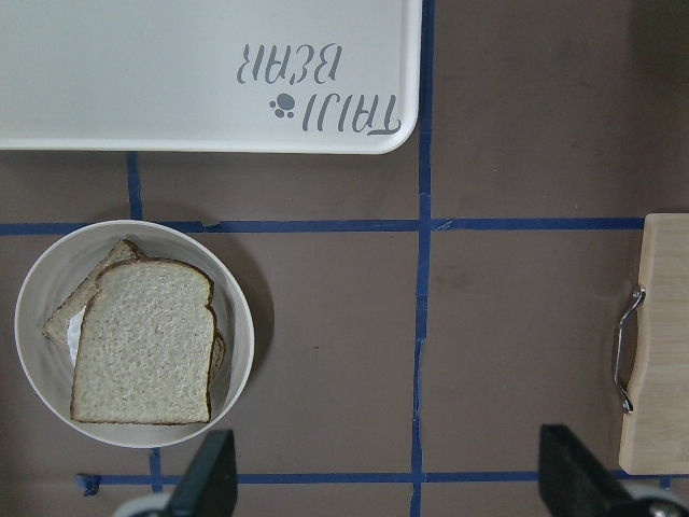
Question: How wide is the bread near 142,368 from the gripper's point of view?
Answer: It measures about 10cm.

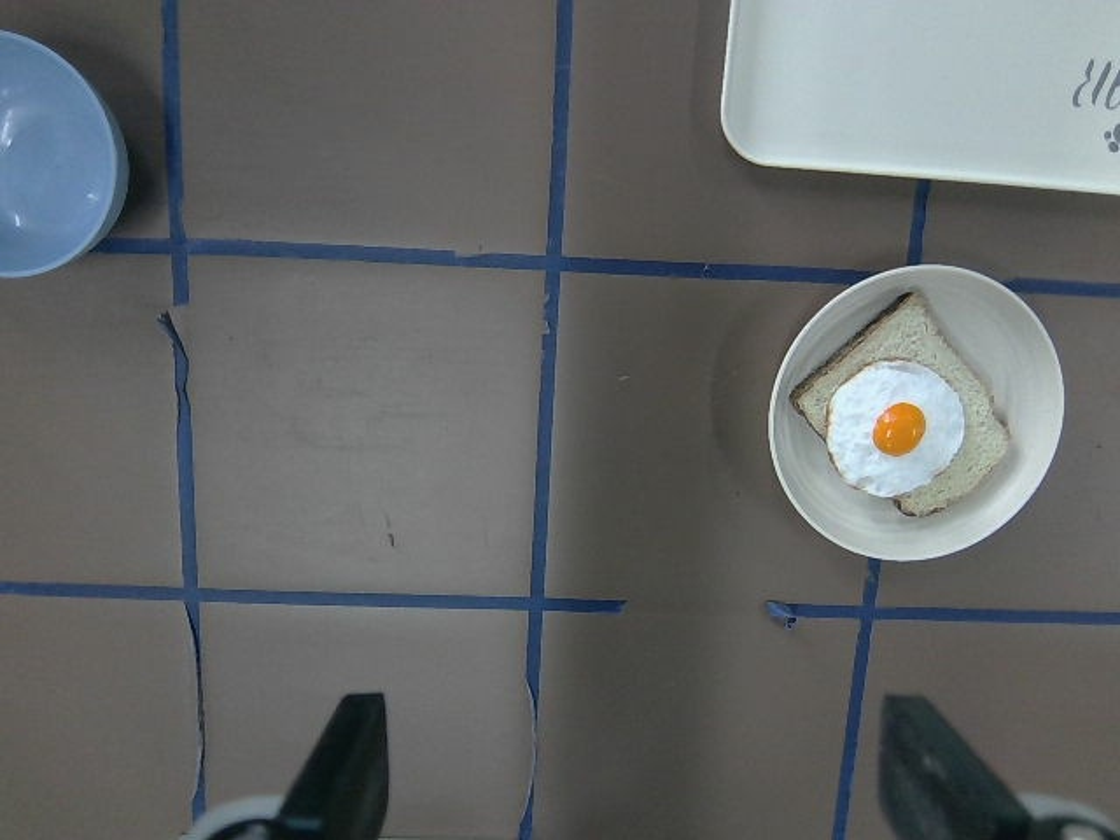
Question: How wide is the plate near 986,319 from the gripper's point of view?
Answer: It measures about 20cm.

